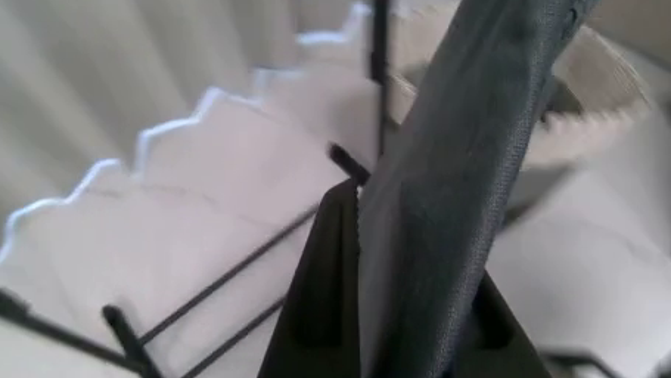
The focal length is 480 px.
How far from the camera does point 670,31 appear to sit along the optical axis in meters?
1.419

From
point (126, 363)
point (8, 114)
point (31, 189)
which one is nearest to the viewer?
point (126, 363)

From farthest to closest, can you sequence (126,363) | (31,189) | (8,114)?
(31,189), (8,114), (126,363)

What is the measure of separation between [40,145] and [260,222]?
57.3 centimetres

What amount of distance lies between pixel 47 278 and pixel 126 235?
21.5 centimetres

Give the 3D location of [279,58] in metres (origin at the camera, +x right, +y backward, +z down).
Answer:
(-0.171, -1.485, -0.396)

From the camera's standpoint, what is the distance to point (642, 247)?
3.836ft

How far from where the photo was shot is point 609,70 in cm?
93.2

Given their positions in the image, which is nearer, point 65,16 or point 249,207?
point 65,16

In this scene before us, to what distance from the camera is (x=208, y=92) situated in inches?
56.88

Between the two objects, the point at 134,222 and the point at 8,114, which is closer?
the point at 8,114

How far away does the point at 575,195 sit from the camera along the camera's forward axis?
1.255 m

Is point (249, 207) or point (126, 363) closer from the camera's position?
point (126, 363)

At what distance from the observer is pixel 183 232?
1.255 m

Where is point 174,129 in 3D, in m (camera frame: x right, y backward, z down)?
(-0.475, -1.426, -0.174)

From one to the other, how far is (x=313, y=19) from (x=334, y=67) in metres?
0.157

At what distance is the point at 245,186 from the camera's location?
51.96 inches

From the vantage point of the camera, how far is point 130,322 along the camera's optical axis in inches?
44.74

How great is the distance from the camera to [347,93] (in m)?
1.472

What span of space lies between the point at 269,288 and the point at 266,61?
0.709 metres

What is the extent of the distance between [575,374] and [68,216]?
1267 mm

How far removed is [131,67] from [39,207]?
0.472m

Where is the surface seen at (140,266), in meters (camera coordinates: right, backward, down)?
(-0.496, -1.211, 0.200)
